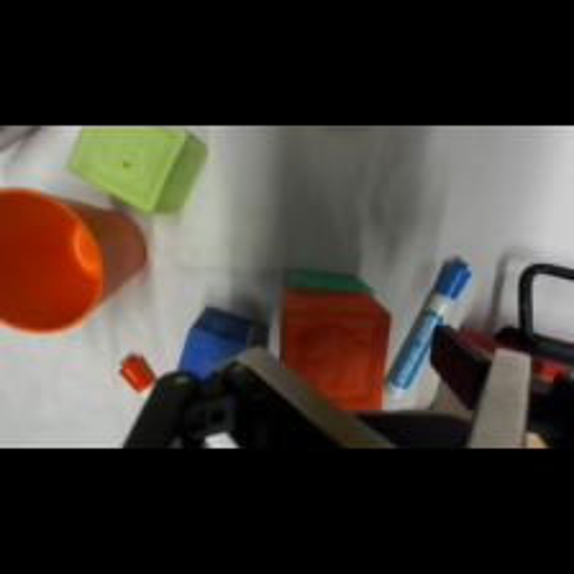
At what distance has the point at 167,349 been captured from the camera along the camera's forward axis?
0.27 metres

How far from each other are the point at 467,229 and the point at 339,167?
0.369ft

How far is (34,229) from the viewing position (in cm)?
20.6

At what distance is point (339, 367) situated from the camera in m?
0.16

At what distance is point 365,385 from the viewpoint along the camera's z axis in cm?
16.4

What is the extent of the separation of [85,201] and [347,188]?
0.20 m

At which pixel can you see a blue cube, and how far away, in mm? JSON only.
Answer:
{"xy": [221, 342], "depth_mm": 211}

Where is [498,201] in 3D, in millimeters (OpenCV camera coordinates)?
(162, -70, 239)

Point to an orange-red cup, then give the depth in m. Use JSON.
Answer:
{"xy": [55, 260], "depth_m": 0.226}

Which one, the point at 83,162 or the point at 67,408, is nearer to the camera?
the point at 83,162

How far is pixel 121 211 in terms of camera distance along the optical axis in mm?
238

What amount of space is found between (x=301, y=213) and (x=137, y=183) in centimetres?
11.4

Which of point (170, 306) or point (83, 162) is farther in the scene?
point (170, 306)

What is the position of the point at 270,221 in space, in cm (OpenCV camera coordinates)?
(-1.4, -5.4, 24.1)

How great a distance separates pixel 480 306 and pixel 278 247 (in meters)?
0.18

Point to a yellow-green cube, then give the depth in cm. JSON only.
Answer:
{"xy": [139, 165], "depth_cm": 18.7}

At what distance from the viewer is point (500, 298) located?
0.26 m

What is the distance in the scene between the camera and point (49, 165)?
0.23 metres

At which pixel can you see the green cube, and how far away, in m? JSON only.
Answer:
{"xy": [329, 280], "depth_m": 0.225}

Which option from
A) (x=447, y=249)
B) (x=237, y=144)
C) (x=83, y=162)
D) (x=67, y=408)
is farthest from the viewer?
(x=67, y=408)

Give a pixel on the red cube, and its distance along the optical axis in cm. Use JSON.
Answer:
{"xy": [334, 347], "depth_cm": 15.9}

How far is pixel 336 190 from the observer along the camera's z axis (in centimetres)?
23.6

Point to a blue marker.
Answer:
[429, 326]
